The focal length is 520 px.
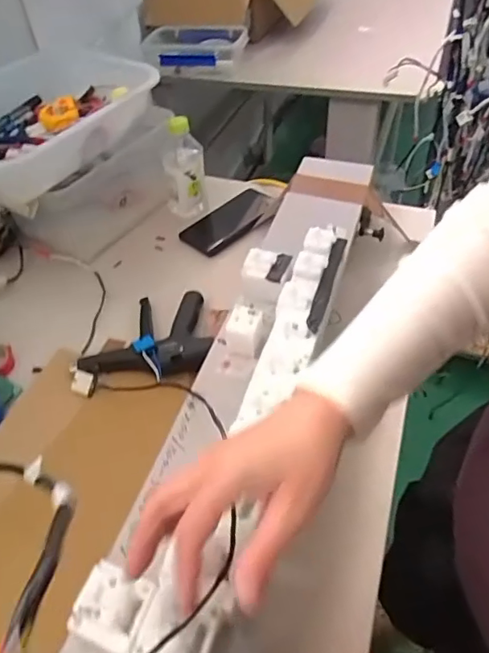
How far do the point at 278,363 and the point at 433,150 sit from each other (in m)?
0.934

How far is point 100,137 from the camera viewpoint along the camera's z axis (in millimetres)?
679

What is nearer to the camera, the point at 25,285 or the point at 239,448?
the point at 239,448

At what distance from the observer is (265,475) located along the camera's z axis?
330 millimetres

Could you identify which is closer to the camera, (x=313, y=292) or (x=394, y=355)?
(x=394, y=355)

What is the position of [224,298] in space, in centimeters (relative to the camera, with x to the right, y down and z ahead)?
(-2.9, -4.2, 72.6)

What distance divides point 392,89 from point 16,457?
1069mm

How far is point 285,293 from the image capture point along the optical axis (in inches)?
21.71

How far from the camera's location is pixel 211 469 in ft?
1.082

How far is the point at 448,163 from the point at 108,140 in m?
0.856

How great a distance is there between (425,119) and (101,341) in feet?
3.080

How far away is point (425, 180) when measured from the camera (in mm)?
1273

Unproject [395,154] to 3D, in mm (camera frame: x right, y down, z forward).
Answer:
(721, -832, 2447)

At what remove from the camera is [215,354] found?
0.564 metres

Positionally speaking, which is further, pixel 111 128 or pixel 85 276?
pixel 85 276

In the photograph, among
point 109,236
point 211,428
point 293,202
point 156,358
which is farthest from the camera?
point 109,236

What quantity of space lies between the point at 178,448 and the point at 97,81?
611 mm

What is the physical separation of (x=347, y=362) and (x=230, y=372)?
0.636 ft

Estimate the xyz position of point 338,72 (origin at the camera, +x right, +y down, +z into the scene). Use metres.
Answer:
(0.315, -0.860, 1.683)

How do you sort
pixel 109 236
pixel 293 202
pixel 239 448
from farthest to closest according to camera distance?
pixel 109 236 → pixel 293 202 → pixel 239 448

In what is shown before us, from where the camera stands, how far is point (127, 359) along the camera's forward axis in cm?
63.3

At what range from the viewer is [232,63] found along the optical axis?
127.9 cm

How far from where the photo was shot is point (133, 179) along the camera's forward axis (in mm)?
807
